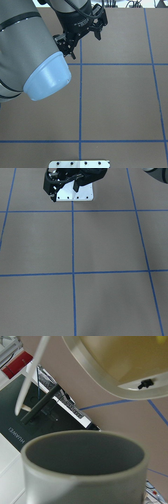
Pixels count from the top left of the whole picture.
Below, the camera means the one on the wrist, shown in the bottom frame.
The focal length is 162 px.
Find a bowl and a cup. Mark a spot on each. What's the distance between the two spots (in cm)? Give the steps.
Bowl: at (123, 367), depth: about 19.2 cm
Cup: at (85, 458), depth: about 14.9 cm
Difference in the image plane: about 11.0 cm
Depth difference = 19.2 - 14.9 = 4.3 cm
Straight-line distance = sqrt(difference in the image plane^2 + depth difference^2) = sqrt(11.0^2 + 4.3^2) = 11.8 cm
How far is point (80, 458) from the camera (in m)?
0.15
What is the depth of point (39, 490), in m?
0.09
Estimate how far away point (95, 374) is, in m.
0.21
